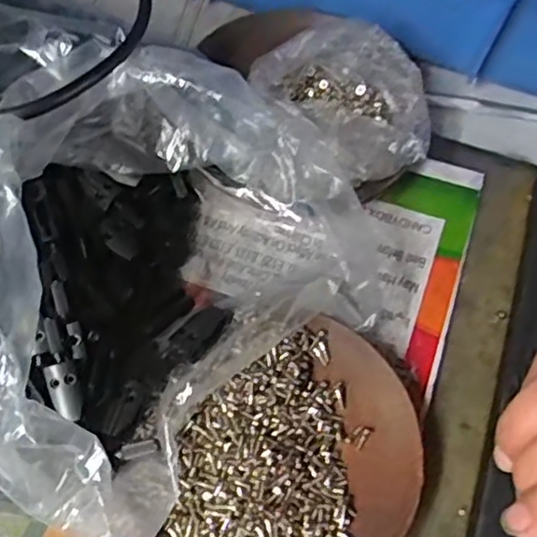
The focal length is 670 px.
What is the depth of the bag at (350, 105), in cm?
31.4
